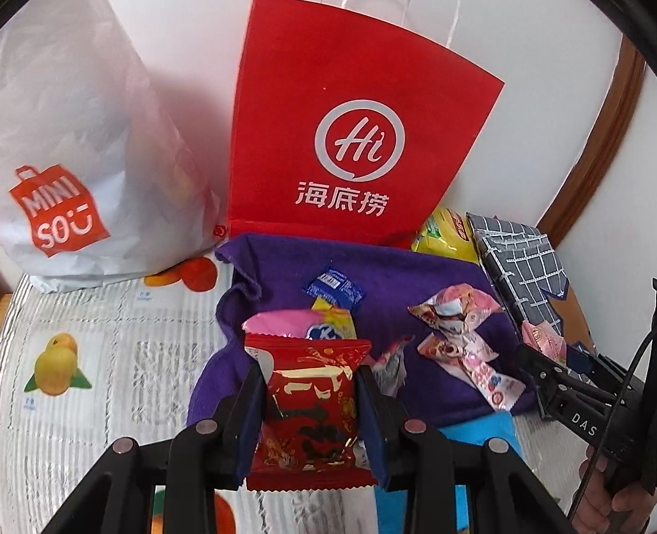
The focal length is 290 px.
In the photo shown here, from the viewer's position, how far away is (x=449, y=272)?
36.9 cm

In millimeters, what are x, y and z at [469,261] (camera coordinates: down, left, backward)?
(-13, -215, -398)

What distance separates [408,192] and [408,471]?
0.894 ft

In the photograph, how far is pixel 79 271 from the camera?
20.0 centimetres

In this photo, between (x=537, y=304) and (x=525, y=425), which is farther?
(x=537, y=304)

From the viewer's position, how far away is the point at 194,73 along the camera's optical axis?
241mm

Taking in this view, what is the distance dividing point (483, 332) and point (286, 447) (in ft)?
1.044

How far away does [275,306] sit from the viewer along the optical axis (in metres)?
0.277

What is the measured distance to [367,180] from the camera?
27.3 centimetres

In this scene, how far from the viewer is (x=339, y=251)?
0.321 meters

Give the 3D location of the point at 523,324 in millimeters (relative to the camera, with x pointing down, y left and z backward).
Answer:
(40, -157, -186)

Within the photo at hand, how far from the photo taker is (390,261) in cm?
34.3

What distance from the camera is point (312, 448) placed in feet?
0.311

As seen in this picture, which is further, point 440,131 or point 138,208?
point 440,131

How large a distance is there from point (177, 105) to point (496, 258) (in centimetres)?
45.9

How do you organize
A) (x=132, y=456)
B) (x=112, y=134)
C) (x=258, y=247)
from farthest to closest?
(x=258, y=247) > (x=112, y=134) > (x=132, y=456)

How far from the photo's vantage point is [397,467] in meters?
0.062

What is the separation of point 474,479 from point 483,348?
0.273 metres

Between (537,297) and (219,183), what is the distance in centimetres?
52.8

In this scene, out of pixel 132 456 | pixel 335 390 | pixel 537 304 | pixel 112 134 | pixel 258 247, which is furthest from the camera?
pixel 537 304

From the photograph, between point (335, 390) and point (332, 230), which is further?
point (332, 230)

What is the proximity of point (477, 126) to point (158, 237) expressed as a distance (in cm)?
32.5

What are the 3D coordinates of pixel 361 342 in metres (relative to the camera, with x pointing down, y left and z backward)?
(0.033, -0.015, -0.123)
